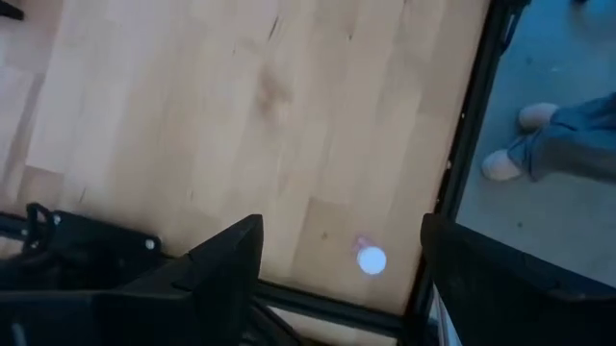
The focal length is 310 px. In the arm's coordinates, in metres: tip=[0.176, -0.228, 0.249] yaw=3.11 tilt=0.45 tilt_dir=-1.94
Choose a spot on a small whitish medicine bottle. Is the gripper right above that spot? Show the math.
Small whitish medicine bottle: at (371, 255)
Spot straight below the gripper: (285, 208)
Offset right in the image ≈ 0.079 m
Offset up in the image ≈ -0.044 m
Image right, in the arm's axes = (cos(yaw), sin(yaw)) = (cos(3.11), sin(3.11)) = (-1.000, 0.032)
Image up, in the arm's axes = (-sin(yaw), cos(yaw)) = (-0.032, -1.000)
Move = offset right × image right + offset up × image up = 0.079 × (-1.000, 0.032) + (-0.044) × (-0.032, -1.000) = (-0.078, 0.047) m
New position = tip + move = (0.176, -0.228) + (-0.078, 0.047) = (0.098, -0.181) m
Length of the move = √((-0.078)² + 0.047²) = 0.091 m
Lined up (within 0.02 m)? 0.091 ≥ 0.02, so no
